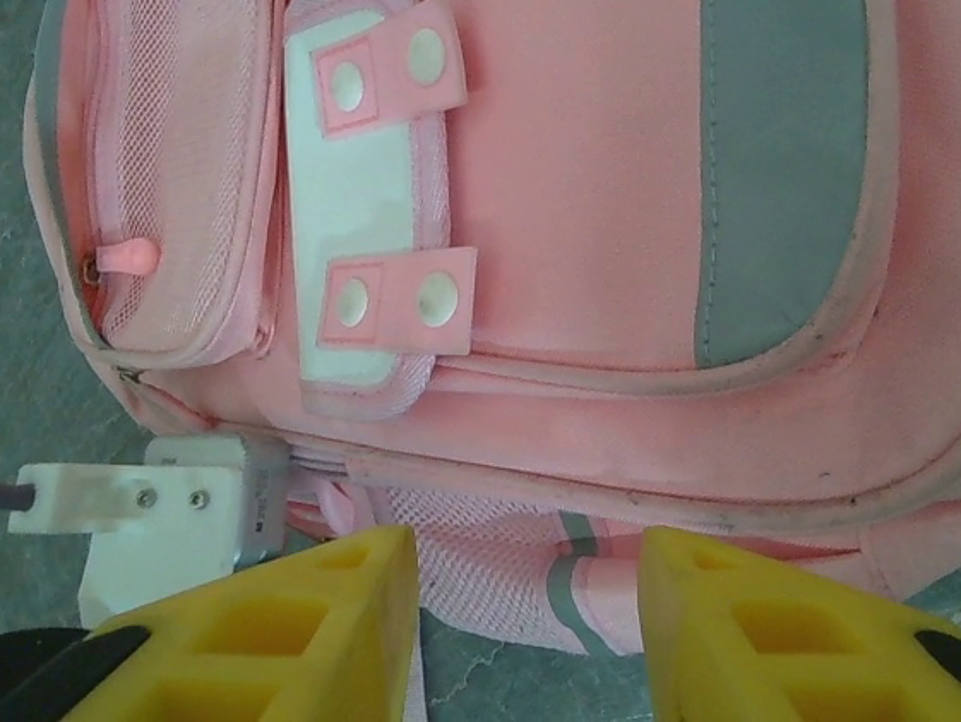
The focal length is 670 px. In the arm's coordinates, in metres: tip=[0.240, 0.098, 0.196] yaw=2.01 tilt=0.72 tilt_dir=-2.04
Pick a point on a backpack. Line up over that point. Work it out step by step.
Backpack: pixel (591, 220)
Spot straight below the gripper: (678, 477)
Error right in the picture ~ -0.014 m
Error up in the picture ~ 0.060 m
Picture right, in the arm's axes = (cos(yaw), sin(yaw)) = (cos(2.01), sin(2.01)) = (-0.425, 0.905)
Picture up, in the arm's axes = (-sin(yaw), cos(yaw)) = (-0.905, -0.425)
Move = error right * picture right + error up * picture up = -0.014 * (-0.425, 0.905) + 0.060 * (-0.905, -0.425) = (-0.048, -0.038) m
New position = tip + move = (0.240, 0.098) + (-0.048, -0.038) = (0.192, 0.060) m
Distance to move = sqrt((-0.048)**2 + (-0.038)**2) = 0.061 m
Lined up already (within 0.02 m)? 0.061 >= 0.02, so no
